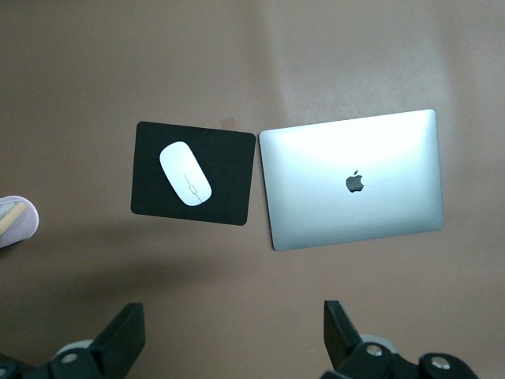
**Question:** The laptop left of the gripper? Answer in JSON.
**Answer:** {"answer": false}

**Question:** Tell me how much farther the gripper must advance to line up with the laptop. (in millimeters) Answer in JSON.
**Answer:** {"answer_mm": 367}

